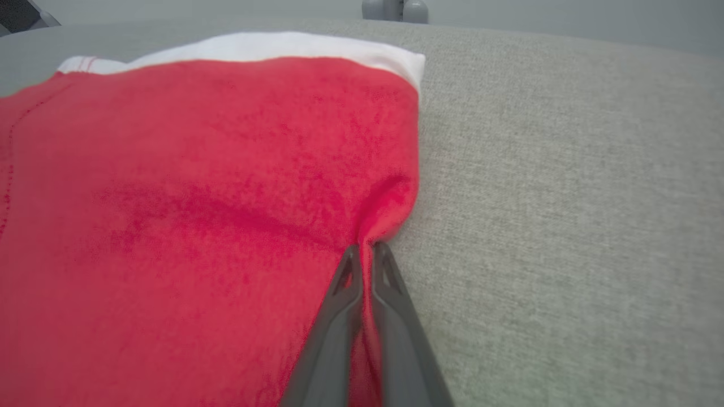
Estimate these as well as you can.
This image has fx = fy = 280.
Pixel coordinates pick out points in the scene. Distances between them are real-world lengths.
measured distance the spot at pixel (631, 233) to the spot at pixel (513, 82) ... 4 inches
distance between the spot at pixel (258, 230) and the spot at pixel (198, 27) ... 9 inches
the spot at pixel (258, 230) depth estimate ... 4 inches
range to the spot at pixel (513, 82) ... 6 inches
